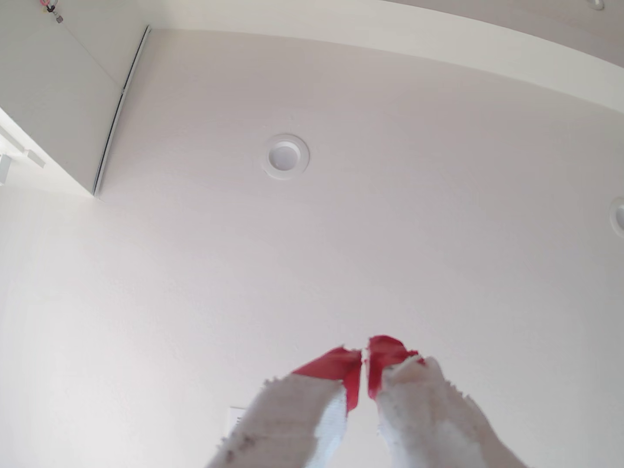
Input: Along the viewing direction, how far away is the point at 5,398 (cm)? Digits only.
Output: 97.7
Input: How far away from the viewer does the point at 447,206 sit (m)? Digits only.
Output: 1.004
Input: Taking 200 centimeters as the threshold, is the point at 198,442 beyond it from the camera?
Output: no
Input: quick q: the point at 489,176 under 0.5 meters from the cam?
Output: no
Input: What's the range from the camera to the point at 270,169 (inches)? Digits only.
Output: 40.5
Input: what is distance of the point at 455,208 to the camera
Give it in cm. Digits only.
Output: 100.2
